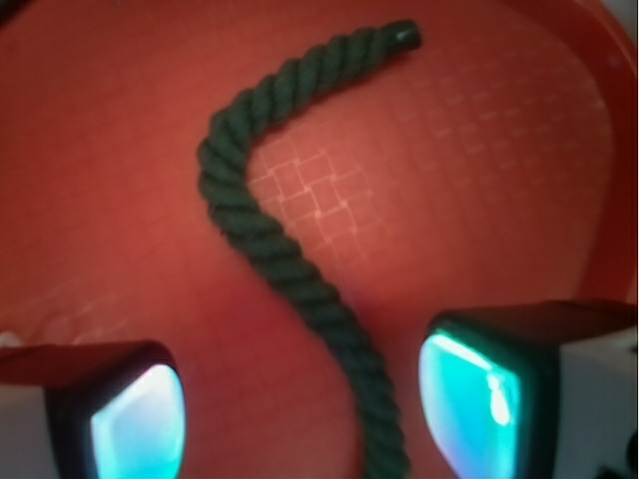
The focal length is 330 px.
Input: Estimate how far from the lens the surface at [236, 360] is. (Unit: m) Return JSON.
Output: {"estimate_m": 0.095}
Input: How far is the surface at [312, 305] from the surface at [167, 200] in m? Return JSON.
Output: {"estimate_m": 0.052}
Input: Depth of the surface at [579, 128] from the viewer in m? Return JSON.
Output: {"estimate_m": 0.104}
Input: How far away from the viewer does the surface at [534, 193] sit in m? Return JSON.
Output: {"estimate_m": 0.102}
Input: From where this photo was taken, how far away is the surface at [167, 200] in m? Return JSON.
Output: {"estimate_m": 0.096}
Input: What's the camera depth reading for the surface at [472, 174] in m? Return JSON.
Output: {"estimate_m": 0.101}
